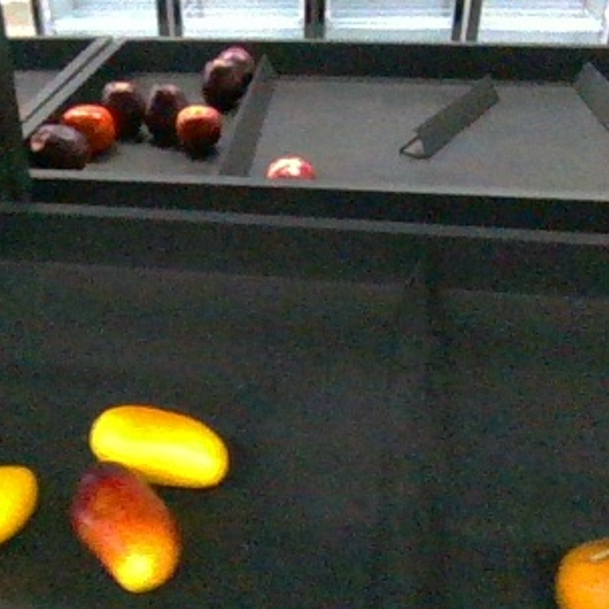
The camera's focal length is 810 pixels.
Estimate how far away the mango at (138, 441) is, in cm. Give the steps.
Actual size ≈ 11.6 cm
Endpoints: (90, 429), (225, 463)
Size in pixels = √((225 − 90)² + (463 − 429)²) = 139 px
Depth = focal length × actual size ÷ size in pixels = 810 × 11.6 ÷ 139 = 67.6 cm
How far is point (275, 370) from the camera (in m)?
0.806
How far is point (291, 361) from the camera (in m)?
0.816
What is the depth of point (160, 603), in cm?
56.7
